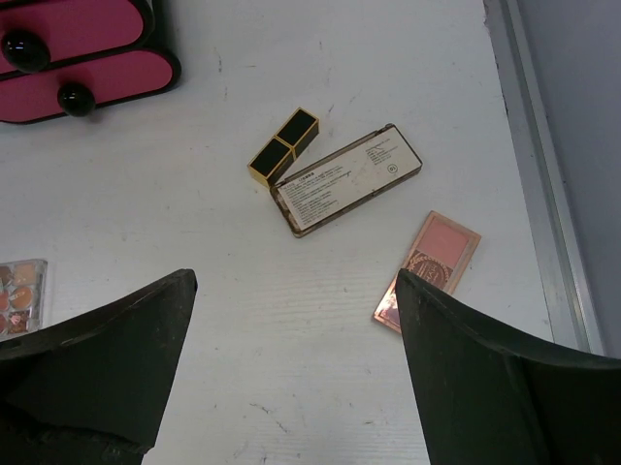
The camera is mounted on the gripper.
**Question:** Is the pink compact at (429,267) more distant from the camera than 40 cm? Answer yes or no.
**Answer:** No

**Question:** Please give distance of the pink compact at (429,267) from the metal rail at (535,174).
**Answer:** ~13.8 cm

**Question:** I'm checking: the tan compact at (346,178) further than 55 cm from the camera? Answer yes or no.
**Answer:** No

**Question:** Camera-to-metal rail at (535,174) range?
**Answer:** ~34.3 cm

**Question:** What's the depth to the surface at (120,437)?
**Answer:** ~9.4 cm

